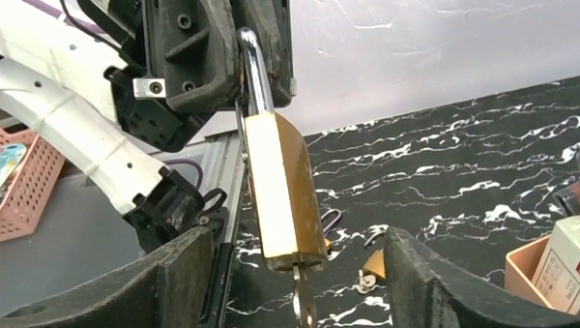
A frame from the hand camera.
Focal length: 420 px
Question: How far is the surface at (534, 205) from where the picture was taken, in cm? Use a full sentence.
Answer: Looking through the camera, the surface at (534, 205) is about 49.4cm away.

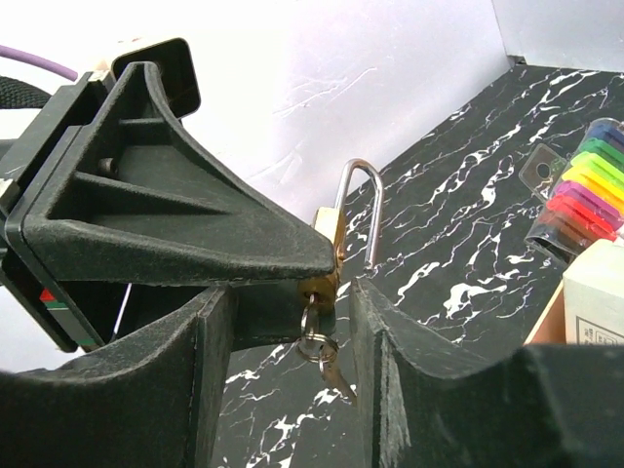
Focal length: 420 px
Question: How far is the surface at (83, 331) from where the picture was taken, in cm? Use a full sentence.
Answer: Looking through the camera, the surface at (83, 331) is about 13.9cm away.

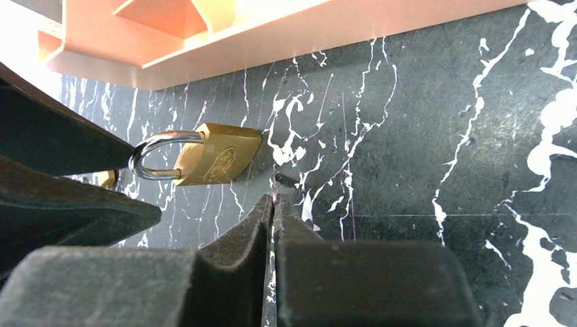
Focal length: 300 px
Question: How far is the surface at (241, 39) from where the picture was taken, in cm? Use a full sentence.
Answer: Looking through the camera, the surface at (241, 39) is about 14.9cm away.

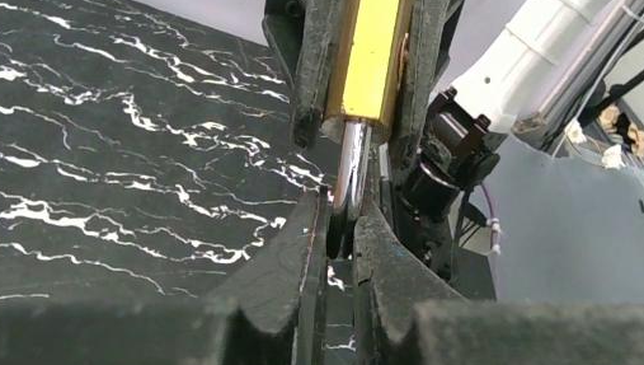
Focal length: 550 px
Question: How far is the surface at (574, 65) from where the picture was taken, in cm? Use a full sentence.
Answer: Looking through the camera, the surface at (574, 65) is about 81.2cm away.

